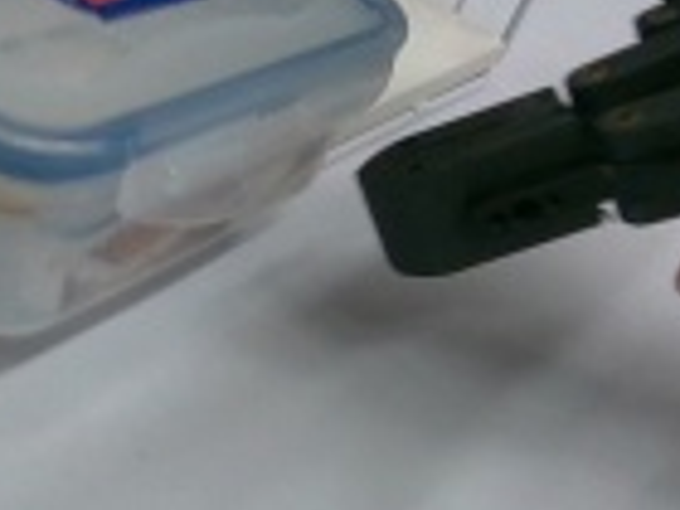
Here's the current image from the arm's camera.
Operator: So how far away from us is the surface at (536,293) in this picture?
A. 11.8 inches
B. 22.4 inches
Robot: A.
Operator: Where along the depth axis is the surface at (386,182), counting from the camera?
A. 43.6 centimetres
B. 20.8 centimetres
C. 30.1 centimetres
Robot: B.
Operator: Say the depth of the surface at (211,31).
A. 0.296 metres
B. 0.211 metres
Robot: B.
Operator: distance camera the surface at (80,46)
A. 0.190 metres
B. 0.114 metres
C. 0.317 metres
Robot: A.
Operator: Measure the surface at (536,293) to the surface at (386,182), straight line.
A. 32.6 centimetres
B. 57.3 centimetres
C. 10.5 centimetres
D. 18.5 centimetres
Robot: C.
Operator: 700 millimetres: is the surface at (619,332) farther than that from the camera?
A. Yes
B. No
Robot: B.
